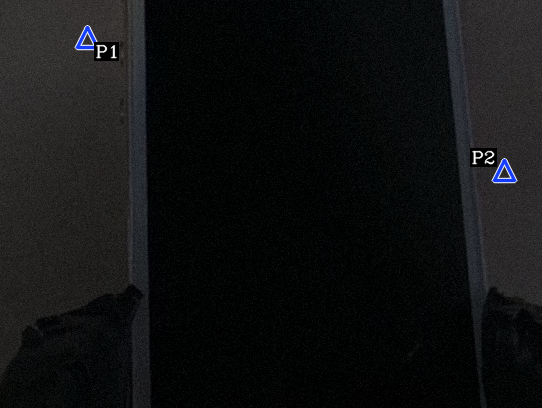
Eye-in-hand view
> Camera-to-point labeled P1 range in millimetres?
about 119 millimeters
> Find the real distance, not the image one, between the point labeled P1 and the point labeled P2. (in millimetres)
about 77 millimeters
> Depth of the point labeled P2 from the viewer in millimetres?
about 121 millimeters
